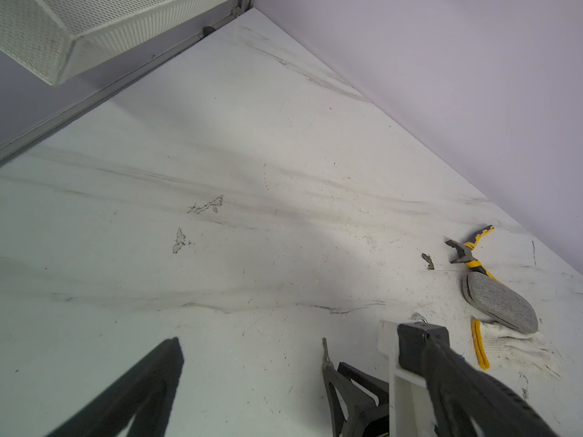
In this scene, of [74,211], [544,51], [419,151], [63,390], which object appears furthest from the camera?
[419,151]

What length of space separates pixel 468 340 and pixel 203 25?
2.223 ft

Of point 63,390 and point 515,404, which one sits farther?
point 63,390

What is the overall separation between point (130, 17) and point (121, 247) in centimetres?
20.3

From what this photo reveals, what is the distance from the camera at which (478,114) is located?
49.2 cm

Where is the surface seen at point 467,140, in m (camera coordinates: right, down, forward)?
(0.401, -0.167, 0.533)

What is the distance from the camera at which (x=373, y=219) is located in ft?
1.360

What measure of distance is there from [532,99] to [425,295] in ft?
1.330

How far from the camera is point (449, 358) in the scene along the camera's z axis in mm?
80

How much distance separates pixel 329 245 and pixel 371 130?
27.9cm

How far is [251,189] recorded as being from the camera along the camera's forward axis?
353 millimetres

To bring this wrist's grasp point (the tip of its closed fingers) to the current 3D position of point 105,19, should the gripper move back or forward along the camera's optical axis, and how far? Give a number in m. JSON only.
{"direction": "forward", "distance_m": 0.049}

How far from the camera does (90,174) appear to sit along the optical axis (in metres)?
0.288

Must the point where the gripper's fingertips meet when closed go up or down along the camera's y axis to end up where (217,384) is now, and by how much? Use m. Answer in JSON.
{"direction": "down", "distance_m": 0.107}

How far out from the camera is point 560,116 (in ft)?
1.415

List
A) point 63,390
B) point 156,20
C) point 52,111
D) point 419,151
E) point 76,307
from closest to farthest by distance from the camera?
point 156,20
point 63,390
point 76,307
point 52,111
point 419,151

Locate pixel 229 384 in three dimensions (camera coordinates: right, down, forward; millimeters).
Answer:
(-63, 158, 258)

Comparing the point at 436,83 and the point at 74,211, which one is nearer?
the point at 74,211

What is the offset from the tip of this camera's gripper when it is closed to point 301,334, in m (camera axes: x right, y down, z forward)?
(0.008, 0.083, 0.206)

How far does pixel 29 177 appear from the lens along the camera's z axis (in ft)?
0.876

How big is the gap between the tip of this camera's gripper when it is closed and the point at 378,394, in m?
0.196

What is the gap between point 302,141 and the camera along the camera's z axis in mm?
424

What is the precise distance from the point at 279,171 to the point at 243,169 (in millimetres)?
54

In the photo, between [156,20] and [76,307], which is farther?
[76,307]

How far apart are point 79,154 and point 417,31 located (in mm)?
568

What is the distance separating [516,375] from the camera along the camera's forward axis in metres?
0.399

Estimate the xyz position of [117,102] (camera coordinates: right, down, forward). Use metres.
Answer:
(-0.225, -0.141, 0.332)
